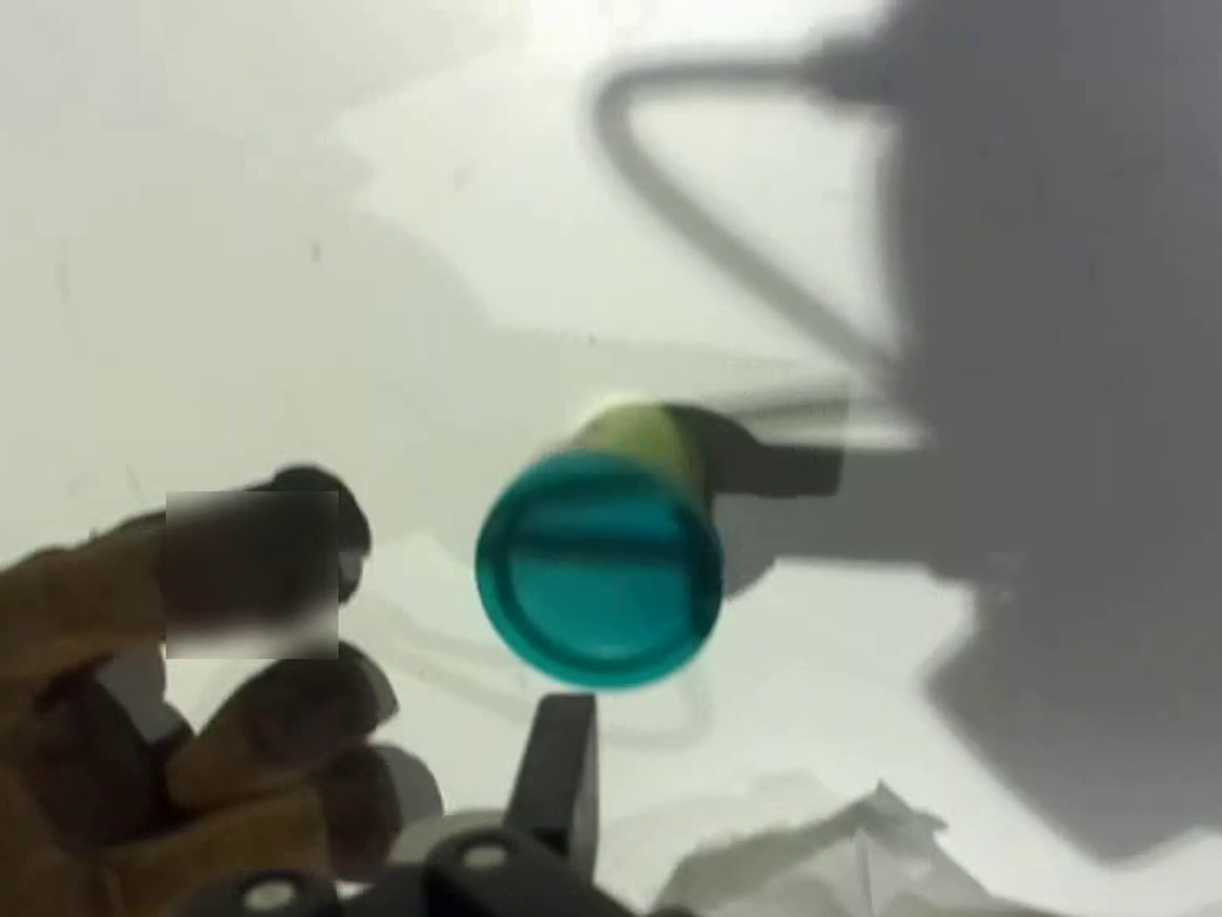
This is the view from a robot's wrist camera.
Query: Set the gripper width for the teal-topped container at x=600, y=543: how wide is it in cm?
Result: About 4.9 centimeters.
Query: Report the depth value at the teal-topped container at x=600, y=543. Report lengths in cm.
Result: 24.3 centimeters, roughly.
